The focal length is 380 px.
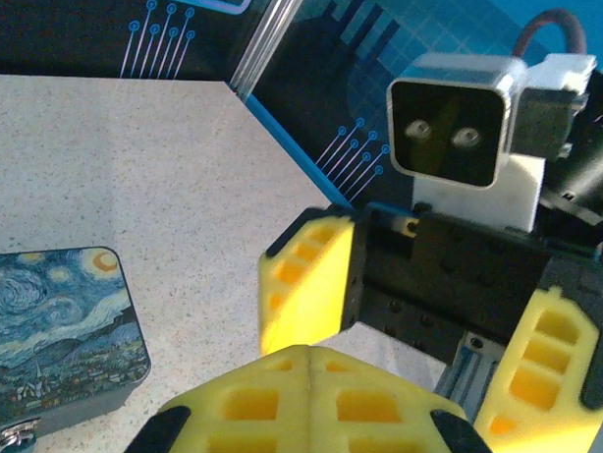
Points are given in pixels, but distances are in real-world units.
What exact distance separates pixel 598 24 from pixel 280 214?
517mm

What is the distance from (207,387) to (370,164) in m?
0.71

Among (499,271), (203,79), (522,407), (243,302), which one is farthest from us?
(203,79)

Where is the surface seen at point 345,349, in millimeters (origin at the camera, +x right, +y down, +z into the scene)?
(61, 170, 529)

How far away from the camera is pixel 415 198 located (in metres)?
0.17

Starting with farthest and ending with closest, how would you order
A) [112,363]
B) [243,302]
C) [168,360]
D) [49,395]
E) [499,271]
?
[243,302] > [168,360] > [112,363] > [49,395] > [499,271]

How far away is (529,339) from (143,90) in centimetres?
69.1

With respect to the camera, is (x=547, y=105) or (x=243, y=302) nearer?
(x=547, y=105)

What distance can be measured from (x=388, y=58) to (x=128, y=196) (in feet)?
1.63

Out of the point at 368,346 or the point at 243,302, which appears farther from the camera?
the point at 368,346

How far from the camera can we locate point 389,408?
0.07 m

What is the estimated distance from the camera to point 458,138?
131 millimetres

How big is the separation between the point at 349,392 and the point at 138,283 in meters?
0.41

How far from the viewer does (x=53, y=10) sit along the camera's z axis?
508 millimetres

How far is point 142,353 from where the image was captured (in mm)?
308

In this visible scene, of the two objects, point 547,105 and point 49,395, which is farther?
point 49,395

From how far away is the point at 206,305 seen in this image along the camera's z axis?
1.494 ft

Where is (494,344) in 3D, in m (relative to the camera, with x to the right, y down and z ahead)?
(0.081, 0.049, 0.158)

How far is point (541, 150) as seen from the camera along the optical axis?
0.12 metres

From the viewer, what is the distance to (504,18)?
56.2 centimetres

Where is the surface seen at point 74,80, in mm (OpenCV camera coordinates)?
(-344, -222, 575)

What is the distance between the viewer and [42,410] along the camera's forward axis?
251mm

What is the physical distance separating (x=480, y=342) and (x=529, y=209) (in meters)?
0.06
